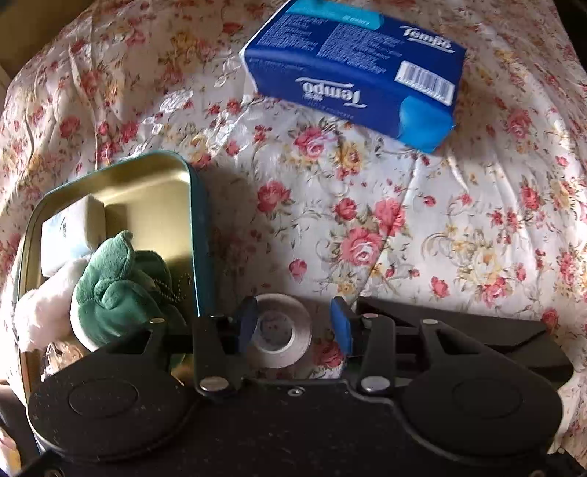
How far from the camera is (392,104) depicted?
15.7cm

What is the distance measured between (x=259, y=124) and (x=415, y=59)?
0.13 metres

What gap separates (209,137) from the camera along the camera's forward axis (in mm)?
212

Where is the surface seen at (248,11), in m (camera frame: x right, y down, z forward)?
(-0.060, -0.286, 0.251)

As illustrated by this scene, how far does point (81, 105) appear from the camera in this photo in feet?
0.63

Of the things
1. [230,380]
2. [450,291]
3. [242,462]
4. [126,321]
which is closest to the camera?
[242,462]

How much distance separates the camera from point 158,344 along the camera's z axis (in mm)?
77

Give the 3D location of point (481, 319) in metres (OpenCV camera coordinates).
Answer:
(0.130, 0.056, 0.154)

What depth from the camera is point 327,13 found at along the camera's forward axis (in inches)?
6.26

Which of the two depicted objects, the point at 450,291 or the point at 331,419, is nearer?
the point at 331,419

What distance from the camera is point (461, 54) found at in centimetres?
14.4

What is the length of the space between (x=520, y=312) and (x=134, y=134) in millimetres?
378

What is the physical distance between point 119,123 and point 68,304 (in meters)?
0.18

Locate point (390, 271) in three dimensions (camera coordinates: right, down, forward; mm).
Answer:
(67, 23, 186)

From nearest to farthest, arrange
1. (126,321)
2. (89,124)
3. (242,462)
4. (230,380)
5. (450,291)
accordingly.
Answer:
(242,462), (230,380), (126,321), (450,291), (89,124)

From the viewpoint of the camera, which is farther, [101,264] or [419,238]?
[419,238]

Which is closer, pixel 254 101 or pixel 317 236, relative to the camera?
pixel 317 236

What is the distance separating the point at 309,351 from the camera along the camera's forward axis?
17.8 cm

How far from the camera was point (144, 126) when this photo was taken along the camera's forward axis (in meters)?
0.22

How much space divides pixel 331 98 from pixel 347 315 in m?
0.15

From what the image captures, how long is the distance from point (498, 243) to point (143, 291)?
0.813 ft

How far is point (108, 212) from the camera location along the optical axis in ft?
0.66
